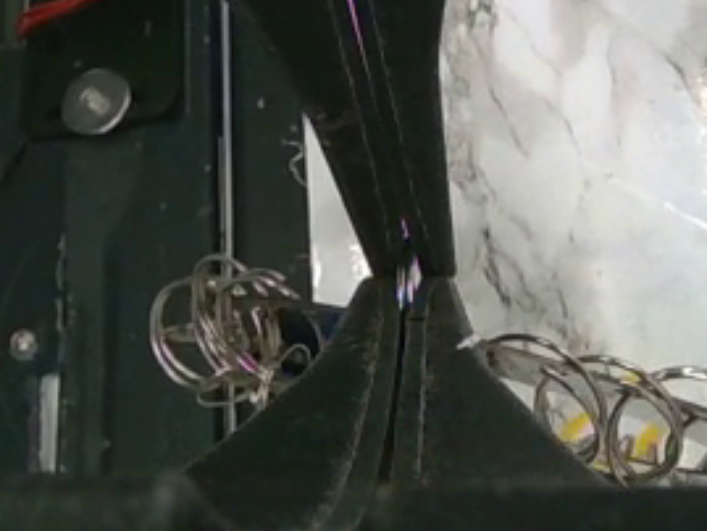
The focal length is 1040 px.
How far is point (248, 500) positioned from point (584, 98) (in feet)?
1.059

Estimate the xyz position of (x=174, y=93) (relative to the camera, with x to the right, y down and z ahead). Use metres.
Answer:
(-0.072, -0.071, 0.425)

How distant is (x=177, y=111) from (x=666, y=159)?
0.644 feet

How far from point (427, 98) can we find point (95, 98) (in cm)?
32.8

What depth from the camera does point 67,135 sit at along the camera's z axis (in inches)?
17.13

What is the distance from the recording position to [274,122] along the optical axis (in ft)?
1.365

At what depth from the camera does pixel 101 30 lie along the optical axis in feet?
1.455

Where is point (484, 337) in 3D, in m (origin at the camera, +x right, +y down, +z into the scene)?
(0.046, 0.025, 0.359)

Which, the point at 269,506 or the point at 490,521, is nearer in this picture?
the point at 490,521

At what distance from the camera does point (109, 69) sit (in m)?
0.436

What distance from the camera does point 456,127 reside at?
15.28 inches

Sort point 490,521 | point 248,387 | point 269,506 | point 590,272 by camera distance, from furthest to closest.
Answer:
point 248,387, point 590,272, point 269,506, point 490,521

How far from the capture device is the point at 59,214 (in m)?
0.426

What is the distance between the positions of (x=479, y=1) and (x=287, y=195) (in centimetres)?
10.8

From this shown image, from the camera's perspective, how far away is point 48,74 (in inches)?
17.52

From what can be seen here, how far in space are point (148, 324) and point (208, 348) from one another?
0.111 ft

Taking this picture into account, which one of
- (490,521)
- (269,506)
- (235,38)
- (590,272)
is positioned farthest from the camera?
(235,38)

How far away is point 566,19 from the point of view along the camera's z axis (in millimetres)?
387

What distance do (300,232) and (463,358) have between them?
0.289m

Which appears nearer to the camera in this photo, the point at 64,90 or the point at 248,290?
the point at 248,290

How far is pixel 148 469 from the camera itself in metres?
0.385

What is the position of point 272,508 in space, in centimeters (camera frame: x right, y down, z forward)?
(-0.5, 1.7, 7.4)
